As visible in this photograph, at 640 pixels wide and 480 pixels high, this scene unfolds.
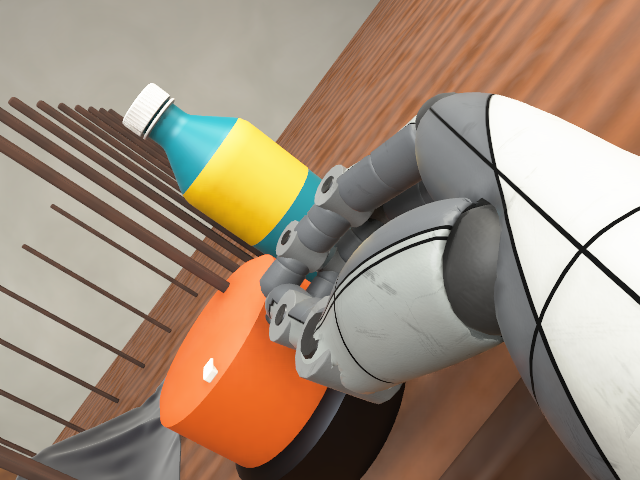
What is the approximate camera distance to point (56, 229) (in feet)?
6.68

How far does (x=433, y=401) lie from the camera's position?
0.20 metres

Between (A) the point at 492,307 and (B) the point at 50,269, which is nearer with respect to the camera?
(A) the point at 492,307

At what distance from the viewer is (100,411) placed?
865 mm

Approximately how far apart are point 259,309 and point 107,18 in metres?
2.08

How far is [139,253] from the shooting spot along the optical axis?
212.9 cm

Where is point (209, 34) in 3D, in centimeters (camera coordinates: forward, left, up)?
(198.6, 44.9, 83.5)

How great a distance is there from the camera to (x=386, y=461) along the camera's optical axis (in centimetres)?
20.3

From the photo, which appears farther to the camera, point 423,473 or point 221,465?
point 221,465

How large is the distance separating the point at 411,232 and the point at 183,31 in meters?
2.13

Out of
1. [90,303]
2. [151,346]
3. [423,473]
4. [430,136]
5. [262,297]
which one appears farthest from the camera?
[90,303]

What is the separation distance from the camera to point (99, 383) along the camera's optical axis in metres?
1.10

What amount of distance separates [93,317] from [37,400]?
18.19 inches

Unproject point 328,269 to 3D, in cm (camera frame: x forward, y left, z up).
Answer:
(19.5, -0.3, -1.2)

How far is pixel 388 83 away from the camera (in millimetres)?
576

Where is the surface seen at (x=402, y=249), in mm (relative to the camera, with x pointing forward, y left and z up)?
(91, -15, -2)

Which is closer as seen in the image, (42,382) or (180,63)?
(180,63)

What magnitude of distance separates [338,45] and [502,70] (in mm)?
1905

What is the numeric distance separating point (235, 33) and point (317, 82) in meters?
0.39

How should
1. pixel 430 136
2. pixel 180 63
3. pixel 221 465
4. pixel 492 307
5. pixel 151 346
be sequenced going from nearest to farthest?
1. pixel 492 307
2. pixel 430 136
3. pixel 221 465
4. pixel 151 346
5. pixel 180 63

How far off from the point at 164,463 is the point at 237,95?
1840 millimetres

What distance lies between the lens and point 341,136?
2.003ft

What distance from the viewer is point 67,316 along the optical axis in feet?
6.98
